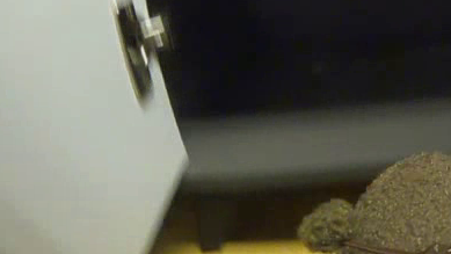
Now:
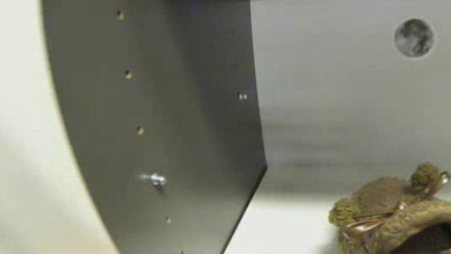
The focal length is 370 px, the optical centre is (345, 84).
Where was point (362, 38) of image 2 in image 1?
out of view
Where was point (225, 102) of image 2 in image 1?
out of view
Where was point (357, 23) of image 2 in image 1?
out of view
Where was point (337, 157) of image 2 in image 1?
out of view
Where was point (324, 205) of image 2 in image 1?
out of view
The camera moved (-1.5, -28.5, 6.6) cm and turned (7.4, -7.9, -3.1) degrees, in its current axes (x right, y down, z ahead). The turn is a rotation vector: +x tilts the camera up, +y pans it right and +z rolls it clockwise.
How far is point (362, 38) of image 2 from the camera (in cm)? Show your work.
Match in image 1: out of view, so can't triangulate
Depth ≈ 35.6 cm
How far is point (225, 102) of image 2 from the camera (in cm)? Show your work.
Match in image 1: out of view, so can't triangulate
Depth ≈ 28.3 cm
